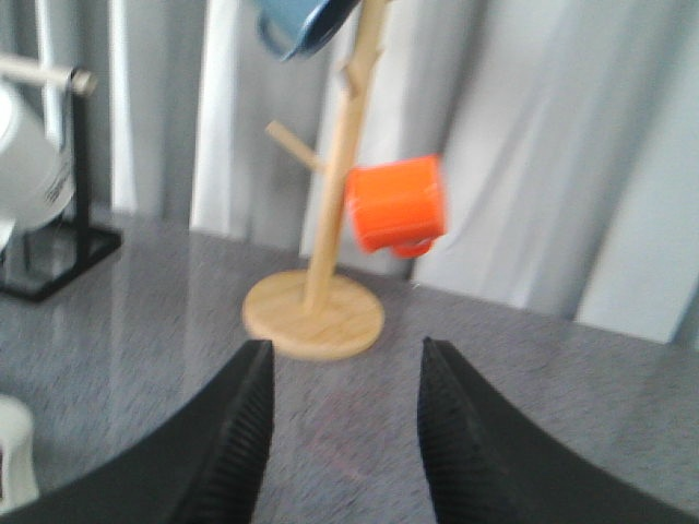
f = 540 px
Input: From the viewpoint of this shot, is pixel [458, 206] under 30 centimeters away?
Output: No
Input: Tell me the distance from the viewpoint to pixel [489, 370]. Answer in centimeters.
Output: 48.9 centimeters
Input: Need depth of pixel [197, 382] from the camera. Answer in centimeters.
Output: 41.1 centimeters
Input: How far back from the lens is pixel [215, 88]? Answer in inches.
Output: 22.3 inches
